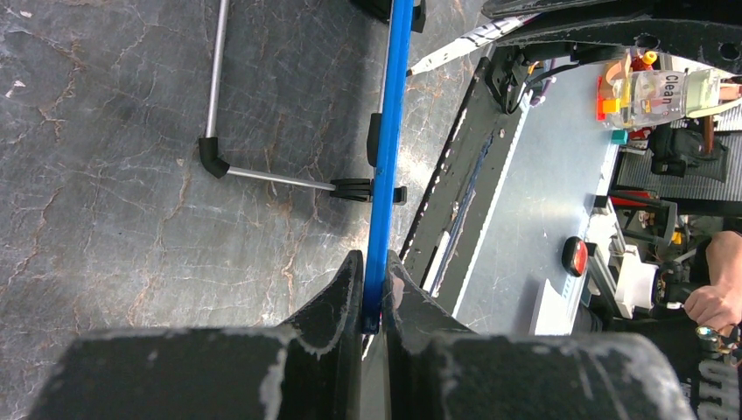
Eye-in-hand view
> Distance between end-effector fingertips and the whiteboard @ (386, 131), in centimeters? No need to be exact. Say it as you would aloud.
Six centimetres
